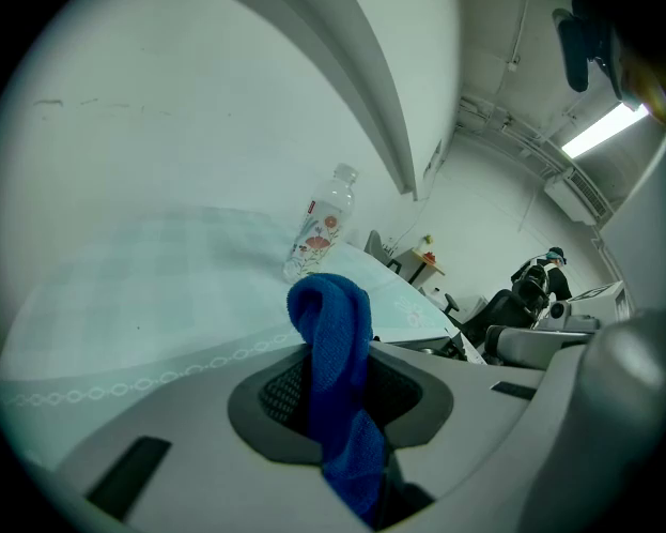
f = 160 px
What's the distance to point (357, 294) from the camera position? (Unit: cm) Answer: around 9.9 cm
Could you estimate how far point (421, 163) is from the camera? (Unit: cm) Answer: around 135.1 cm
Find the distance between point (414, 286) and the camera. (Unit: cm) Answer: around 269.6 cm
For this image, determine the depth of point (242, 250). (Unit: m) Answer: around 0.322 m
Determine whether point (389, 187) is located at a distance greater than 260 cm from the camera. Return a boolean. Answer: false
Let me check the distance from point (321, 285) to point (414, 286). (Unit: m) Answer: around 2.996 m
